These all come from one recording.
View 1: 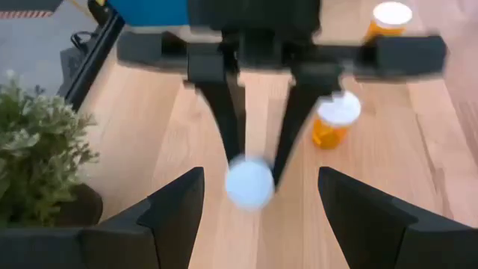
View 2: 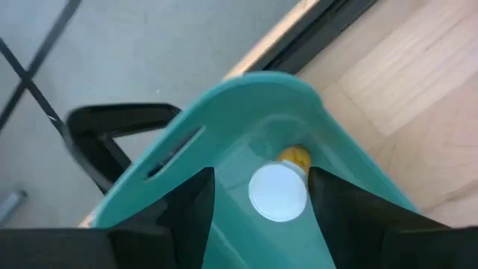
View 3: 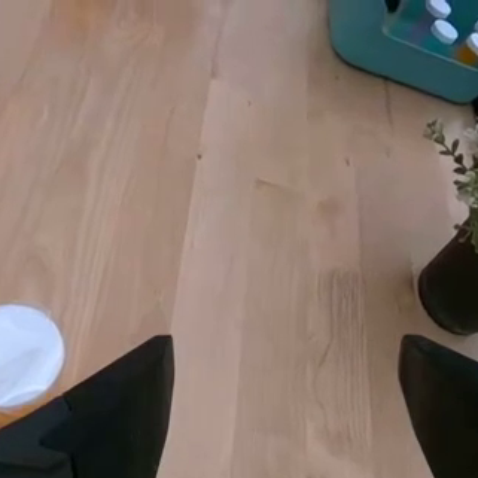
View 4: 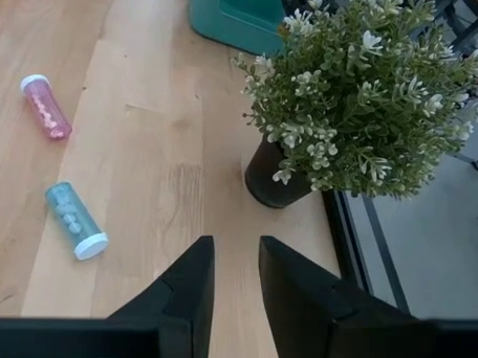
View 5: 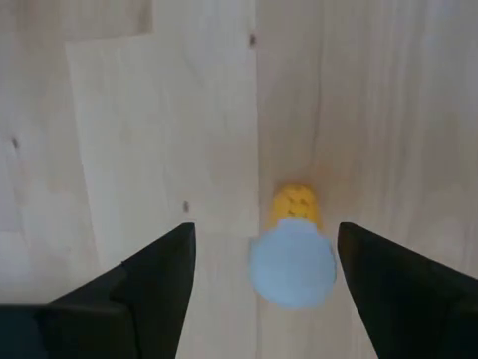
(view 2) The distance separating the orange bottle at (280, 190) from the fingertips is 11 mm.
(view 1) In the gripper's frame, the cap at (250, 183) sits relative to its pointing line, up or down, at 13 mm down.
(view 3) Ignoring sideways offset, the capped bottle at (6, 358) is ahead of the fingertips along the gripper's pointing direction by 79 mm.
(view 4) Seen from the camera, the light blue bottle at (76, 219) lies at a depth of 267 mm.
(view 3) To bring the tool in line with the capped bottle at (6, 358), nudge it left.
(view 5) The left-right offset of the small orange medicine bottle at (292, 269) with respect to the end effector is 5 mm to the right.
